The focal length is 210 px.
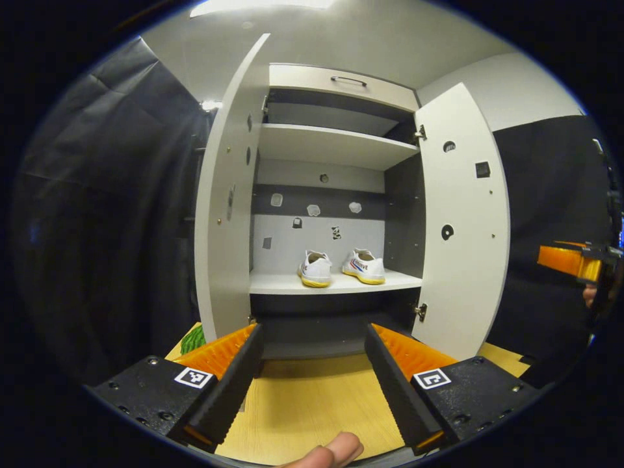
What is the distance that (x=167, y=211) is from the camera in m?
0.778

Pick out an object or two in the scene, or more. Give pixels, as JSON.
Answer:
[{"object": "yellow wooden table", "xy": [303, 403]}]

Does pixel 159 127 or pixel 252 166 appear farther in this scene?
pixel 159 127

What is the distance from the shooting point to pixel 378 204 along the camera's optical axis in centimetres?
75.1

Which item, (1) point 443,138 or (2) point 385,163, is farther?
(2) point 385,163

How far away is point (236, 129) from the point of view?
233mm

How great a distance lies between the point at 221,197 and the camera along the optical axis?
21.8 cm

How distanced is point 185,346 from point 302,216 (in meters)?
0.613

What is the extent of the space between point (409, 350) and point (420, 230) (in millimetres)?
499

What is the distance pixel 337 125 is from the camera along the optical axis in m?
0.674

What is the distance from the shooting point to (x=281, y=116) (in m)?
0.626

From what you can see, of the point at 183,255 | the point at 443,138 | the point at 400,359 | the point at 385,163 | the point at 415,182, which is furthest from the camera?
the point at 183,255

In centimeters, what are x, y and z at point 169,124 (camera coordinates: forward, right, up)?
(64.8, -65.2, 57.0)

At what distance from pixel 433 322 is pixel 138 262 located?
975 mm

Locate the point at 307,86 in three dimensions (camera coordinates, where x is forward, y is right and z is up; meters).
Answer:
(0.453, -0.015, 0.484)

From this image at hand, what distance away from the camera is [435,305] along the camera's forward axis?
411 millimetres

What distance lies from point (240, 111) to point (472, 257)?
1.616 feet

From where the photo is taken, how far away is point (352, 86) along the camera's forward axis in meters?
0.472
